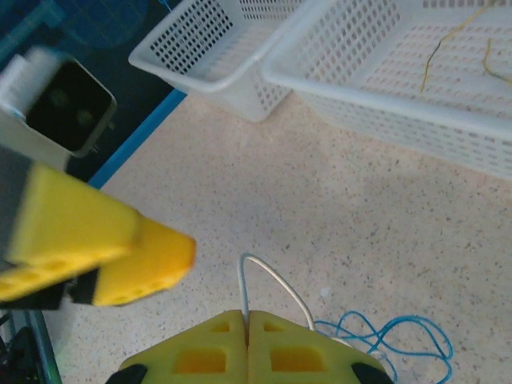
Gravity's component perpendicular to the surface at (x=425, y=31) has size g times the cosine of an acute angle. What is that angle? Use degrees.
1°

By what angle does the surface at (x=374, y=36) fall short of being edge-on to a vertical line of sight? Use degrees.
17°

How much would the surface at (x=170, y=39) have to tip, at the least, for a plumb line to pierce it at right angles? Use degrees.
76°

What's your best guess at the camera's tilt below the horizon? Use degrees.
45°

